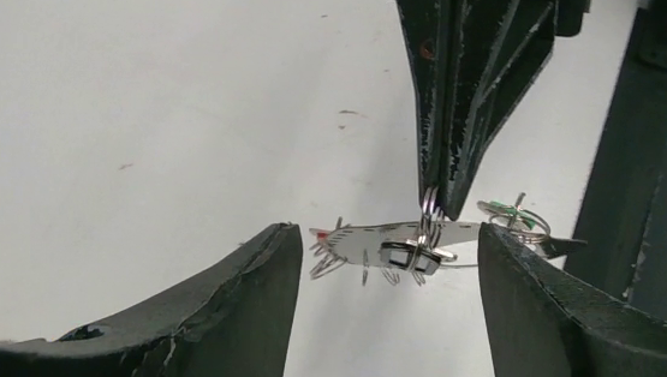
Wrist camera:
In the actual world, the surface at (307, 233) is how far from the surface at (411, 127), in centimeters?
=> 14 cm.
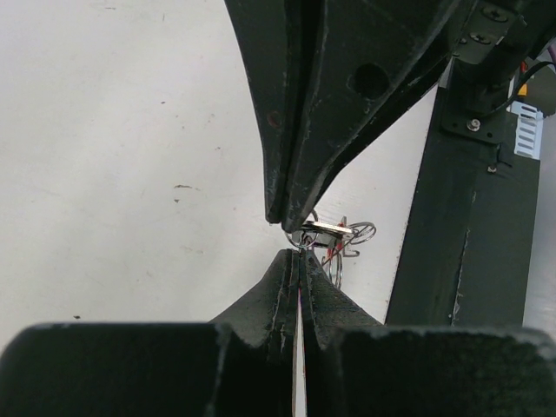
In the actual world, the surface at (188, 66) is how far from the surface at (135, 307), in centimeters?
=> 28 cm.
